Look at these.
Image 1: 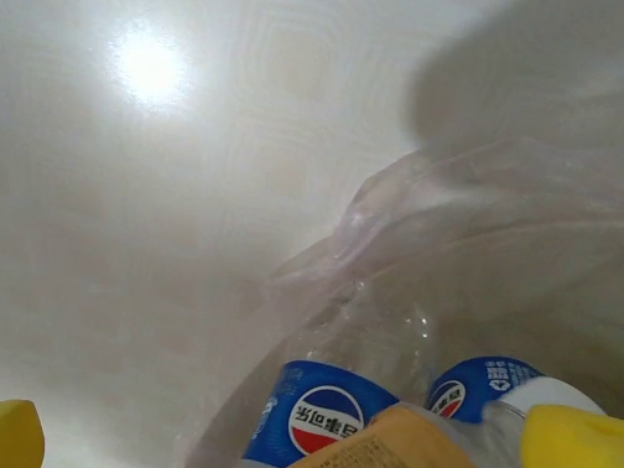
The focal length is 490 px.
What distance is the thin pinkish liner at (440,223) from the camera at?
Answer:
0.217 meters
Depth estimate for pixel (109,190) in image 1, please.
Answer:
0.226 meters
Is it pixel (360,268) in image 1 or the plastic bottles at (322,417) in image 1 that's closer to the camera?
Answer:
The plastic bottles at (322,417) in image 1
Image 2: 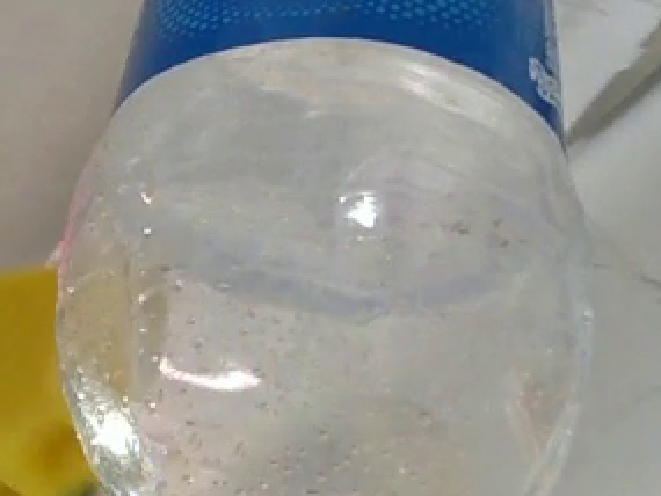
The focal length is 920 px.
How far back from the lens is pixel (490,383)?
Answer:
0.084 meters
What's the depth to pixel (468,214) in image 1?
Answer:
0.212 meters
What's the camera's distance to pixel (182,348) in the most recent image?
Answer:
0.079 meters
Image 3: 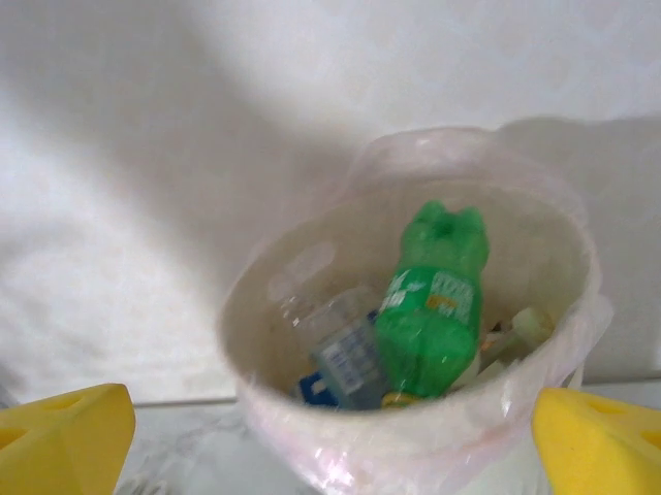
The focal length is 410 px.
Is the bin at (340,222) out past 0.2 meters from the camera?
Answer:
Yes
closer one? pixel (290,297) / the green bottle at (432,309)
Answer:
The green bottle at (432,309)
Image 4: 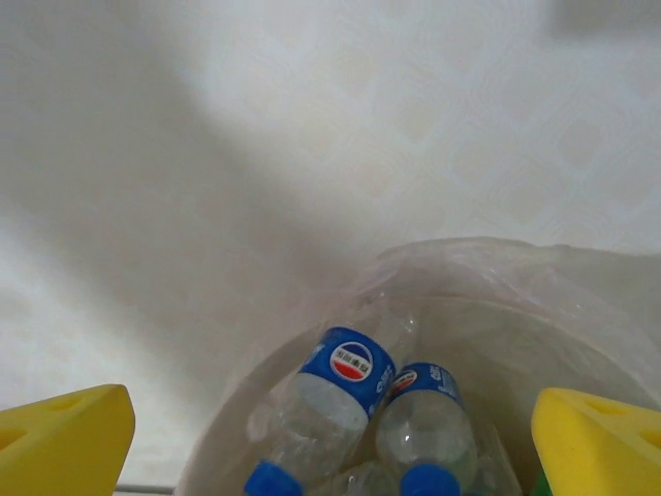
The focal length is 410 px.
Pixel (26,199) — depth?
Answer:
0.336 meters
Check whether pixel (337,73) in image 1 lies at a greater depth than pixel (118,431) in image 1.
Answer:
No
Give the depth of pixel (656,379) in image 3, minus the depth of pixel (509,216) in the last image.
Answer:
0.194 meters
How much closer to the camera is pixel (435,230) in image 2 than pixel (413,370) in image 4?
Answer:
0.206 meters
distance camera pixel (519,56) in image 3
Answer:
0.321 meters
